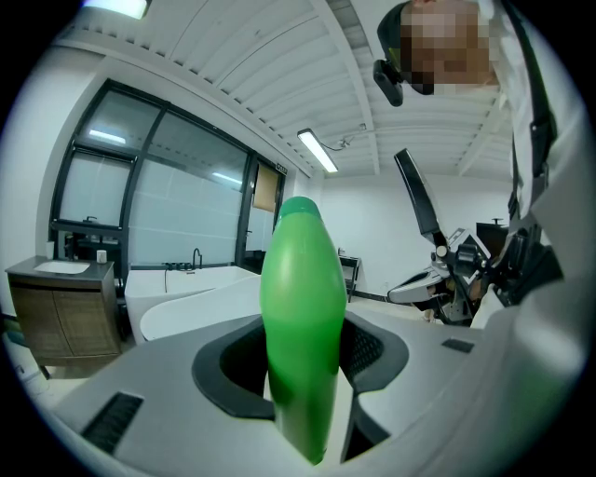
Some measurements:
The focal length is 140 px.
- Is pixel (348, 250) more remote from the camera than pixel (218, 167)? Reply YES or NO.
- YES
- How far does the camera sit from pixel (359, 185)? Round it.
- 9ft from the camera.
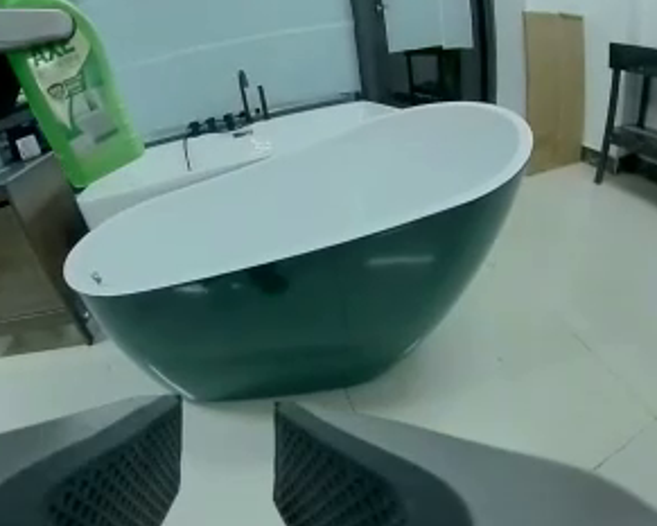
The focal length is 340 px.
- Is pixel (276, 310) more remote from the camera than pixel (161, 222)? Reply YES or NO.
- NO
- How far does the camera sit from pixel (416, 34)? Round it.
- 6ft from the camera.
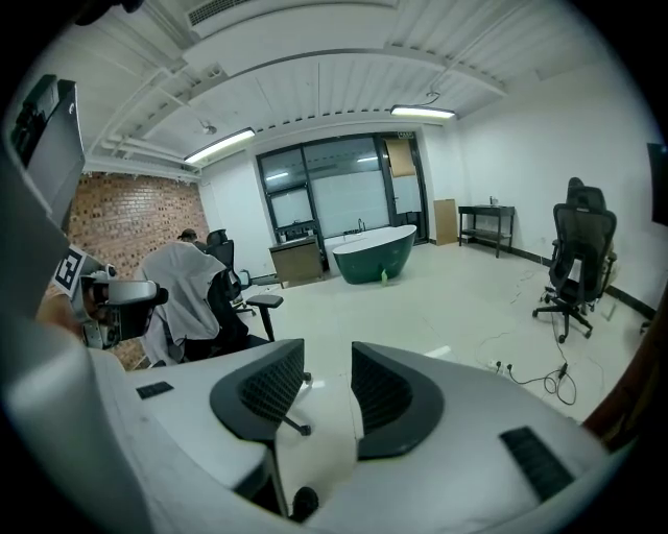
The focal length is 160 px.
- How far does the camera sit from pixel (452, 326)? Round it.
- 3ft from the camera.
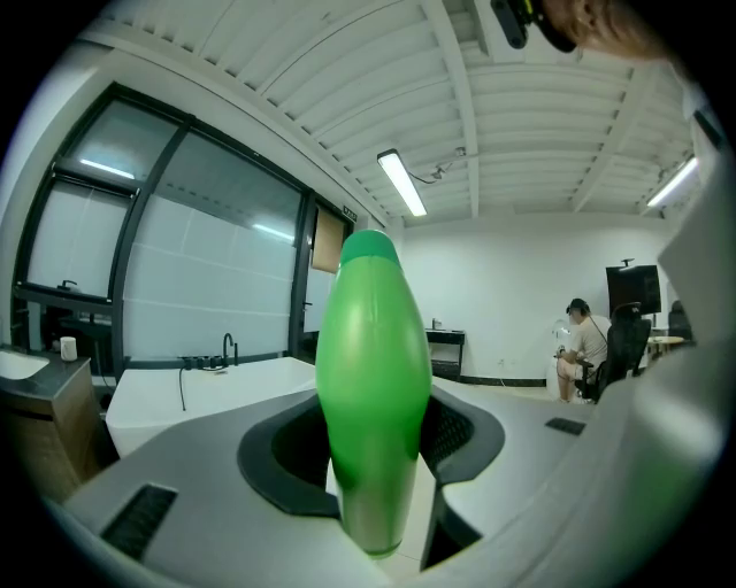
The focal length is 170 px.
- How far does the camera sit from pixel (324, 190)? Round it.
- 7ft from the camera.
